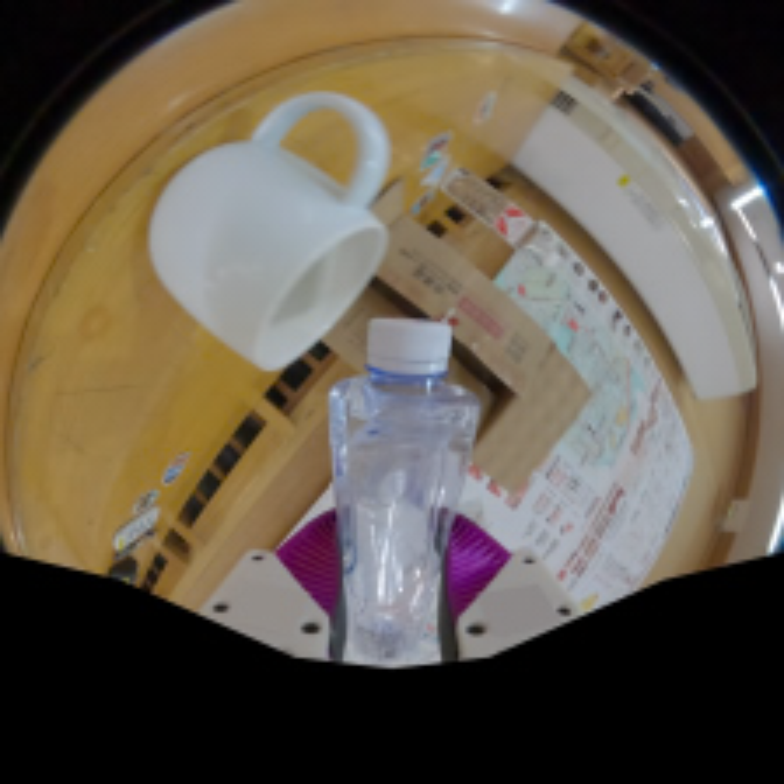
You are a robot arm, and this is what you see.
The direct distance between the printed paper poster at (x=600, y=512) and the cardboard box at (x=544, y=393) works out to 54.1 centimeters.
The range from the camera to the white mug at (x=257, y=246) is 8.5 centimeters.
